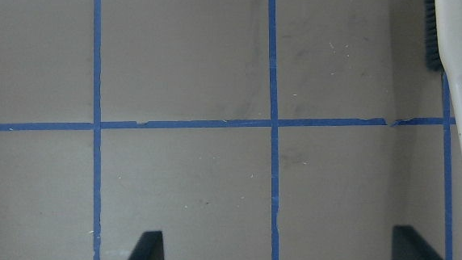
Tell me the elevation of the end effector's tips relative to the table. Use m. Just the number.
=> 0.351
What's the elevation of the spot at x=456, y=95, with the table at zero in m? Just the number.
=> 0.058
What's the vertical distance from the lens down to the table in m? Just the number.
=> 0.513
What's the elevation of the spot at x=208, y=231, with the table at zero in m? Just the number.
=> 0.000
